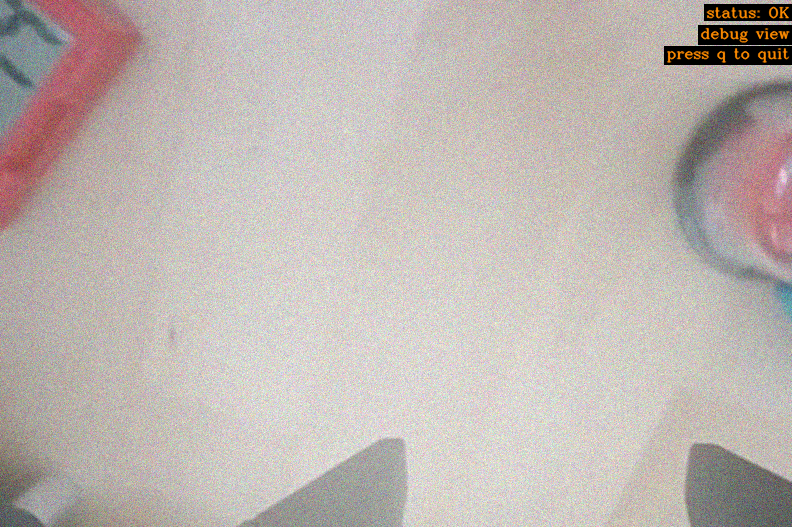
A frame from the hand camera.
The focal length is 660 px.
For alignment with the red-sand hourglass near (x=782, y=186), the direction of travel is right.
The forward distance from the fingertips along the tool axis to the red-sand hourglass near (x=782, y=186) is 36 mm.
